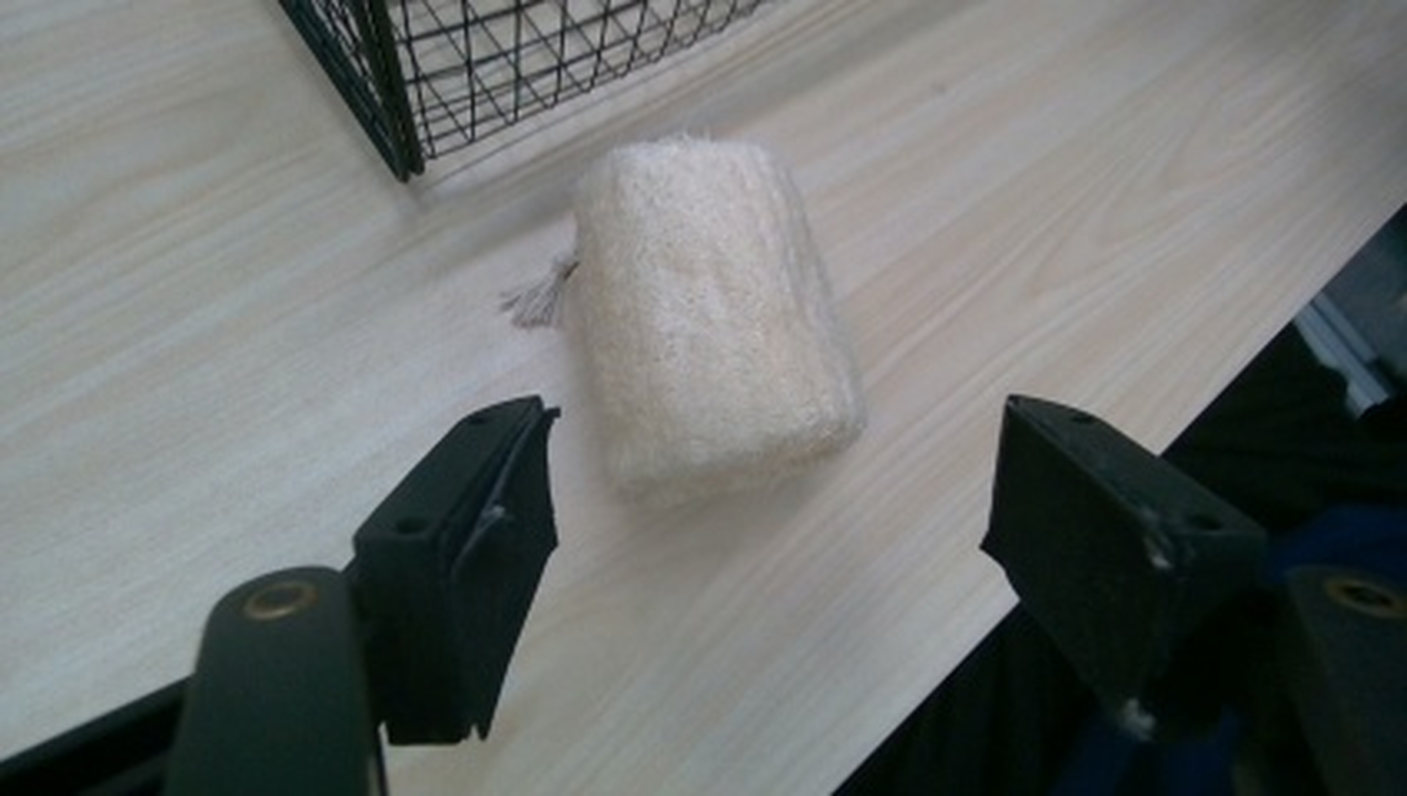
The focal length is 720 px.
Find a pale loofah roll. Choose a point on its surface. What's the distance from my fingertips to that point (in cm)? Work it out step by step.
Where the fingertips would meet: pixel (765, 446), depth ≈ 11.4 cm
Pale loofah roll: pixel (731, 396), depth ≈ 14.8 cm
Ahead = object depth - fingertip depth = 14.8 - 11.4 = 3.4 cm
Right of the fingertips ≈ -0.4 cm
Down from the fingertips ≈ -0.8 cm
Distance = √(ahead² + right² + down²) = √(3.4² + (-0.4)² + (-0.8)²) = 3.5 cm
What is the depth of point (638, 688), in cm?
18.9
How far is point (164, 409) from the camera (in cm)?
17.7
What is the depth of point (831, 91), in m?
0.251
